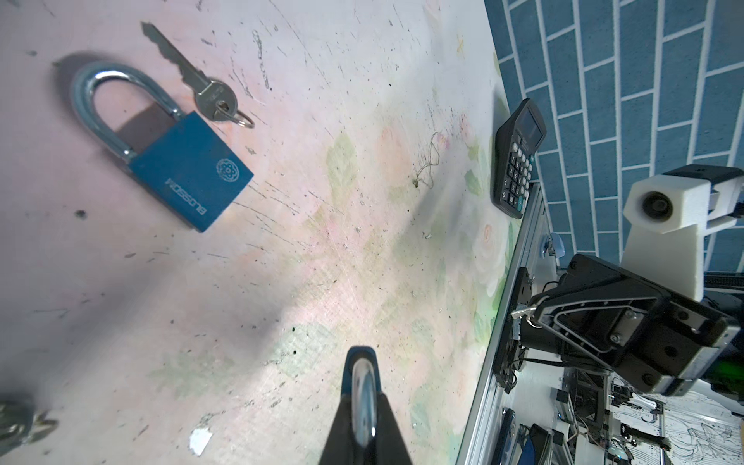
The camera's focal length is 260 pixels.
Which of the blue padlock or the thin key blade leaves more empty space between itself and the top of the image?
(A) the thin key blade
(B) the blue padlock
B
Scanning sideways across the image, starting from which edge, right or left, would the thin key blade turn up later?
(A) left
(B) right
B
